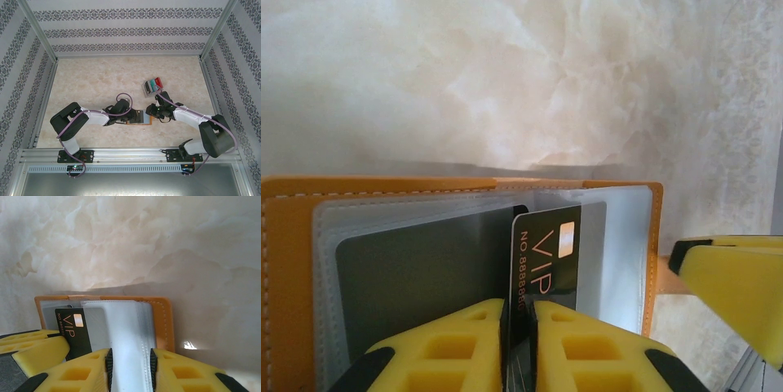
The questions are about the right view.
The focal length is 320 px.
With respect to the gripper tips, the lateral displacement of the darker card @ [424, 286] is 24 millimeters left.
